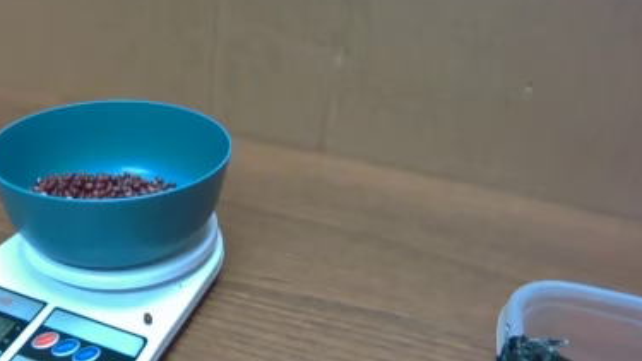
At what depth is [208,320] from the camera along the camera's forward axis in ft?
1.231

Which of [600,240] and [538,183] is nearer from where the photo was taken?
[600,240]

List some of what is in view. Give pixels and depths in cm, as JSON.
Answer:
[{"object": "bowl", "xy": [108, 182], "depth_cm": 41.2}, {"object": "scale", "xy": [50, 332], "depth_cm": 31.3}, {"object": "cardboard wall", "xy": [452, 11], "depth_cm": 56.5}]

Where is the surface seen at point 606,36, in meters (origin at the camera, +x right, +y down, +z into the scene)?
(0.253, -0.130, 0.543)

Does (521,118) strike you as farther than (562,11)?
Yes

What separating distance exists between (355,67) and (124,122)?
0.272m

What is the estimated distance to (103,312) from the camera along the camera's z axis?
1.088 ft

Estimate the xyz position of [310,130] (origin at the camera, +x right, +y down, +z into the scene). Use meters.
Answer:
(-0.014, -0.058, 0.652)

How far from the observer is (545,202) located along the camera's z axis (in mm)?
611

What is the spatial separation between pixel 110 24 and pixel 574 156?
1.780 feet

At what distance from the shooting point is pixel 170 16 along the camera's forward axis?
2.101 ft

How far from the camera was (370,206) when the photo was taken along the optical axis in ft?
1.814

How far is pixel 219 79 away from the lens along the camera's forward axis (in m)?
0.656

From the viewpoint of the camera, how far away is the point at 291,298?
410 millimetres

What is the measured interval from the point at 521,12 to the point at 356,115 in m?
0.188

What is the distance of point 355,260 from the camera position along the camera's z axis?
466 millimetres

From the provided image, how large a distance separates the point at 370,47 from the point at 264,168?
0.170 metres

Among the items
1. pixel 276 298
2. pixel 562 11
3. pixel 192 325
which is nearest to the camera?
pixel 192 325
